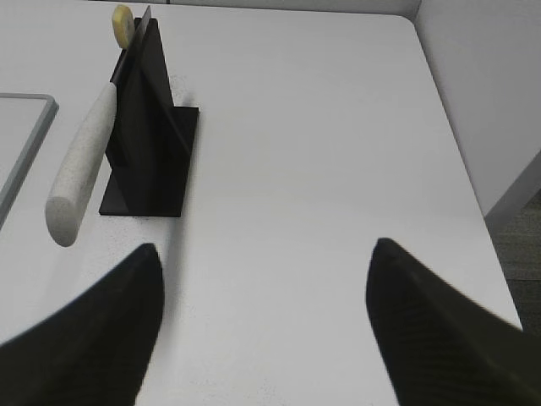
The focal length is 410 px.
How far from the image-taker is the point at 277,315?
0.352m

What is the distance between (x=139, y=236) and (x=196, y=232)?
0.053m

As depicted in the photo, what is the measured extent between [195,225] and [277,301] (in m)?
0.109

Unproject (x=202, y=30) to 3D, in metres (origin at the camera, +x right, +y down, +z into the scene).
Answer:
(-0.100, -0.226, 0.598)

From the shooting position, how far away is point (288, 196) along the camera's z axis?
0.427 metres

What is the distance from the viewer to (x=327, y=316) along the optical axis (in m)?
0.354

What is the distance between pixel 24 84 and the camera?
0.514 m

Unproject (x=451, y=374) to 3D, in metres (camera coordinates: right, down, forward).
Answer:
(0.031, 0.032, 0.072)

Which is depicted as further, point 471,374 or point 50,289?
point 50,289

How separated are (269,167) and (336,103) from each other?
13.5 centimetres

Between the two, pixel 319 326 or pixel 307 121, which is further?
pixel 307 121

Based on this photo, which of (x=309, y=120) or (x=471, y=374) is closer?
(x=471, y=374)

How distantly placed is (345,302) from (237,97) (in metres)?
0.283

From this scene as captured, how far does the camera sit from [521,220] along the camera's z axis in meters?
1.414

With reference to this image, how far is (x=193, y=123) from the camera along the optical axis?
47.8 cm

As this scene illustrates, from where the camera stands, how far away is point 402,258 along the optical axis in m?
0.104

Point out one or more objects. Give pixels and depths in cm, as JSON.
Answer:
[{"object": "knife", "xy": [80, 173], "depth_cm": 24.9}]

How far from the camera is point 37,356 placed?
67 millimetres
